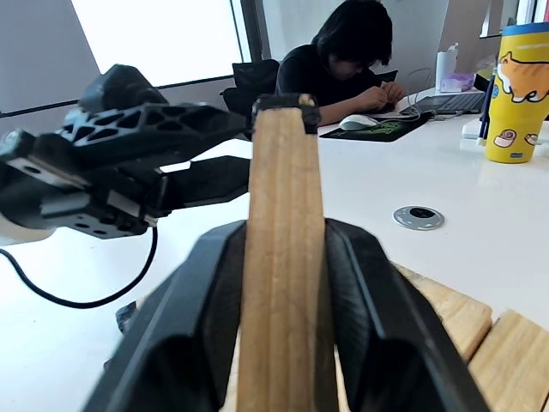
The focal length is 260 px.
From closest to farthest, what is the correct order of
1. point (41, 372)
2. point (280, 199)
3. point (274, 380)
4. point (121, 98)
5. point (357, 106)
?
point (274, 380) → point (280, 199) → point (121, 98) → point (41, 372) → point (357, 106)

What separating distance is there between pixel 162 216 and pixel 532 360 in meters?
0.235

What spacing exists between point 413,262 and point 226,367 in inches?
9.89

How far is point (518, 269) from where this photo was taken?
24.0 cm

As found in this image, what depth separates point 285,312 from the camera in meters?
0.079

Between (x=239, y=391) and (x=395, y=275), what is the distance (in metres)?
0.052

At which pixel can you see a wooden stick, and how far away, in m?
(283, 283), 0.082 m

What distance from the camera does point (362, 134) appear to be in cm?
77.2

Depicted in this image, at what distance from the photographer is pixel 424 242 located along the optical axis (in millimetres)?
294

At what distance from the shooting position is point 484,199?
356 millimetres

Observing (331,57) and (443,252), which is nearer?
(443,252)

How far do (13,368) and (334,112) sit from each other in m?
0.992

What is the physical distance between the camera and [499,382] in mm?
142

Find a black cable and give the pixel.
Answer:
(85, 304)

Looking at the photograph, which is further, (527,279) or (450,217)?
(450,217)

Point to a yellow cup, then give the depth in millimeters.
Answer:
(515, 82), 393 millimeters

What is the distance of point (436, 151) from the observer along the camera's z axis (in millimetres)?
554

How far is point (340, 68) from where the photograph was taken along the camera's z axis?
997mm

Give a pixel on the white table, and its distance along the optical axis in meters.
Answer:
(69, 360), 0.220 meters

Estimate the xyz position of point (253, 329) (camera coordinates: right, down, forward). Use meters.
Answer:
(-0.007, 0.033, 0.077)

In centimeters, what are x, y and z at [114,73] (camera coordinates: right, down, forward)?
(-9.7, -8.6, 15.4)
